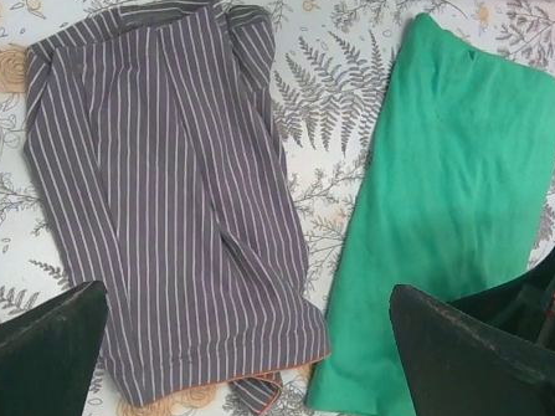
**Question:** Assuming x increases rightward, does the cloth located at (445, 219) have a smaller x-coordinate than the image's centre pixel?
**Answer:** no

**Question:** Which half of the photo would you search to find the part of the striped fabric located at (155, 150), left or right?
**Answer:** left

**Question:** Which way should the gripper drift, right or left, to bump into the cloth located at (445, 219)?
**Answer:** right

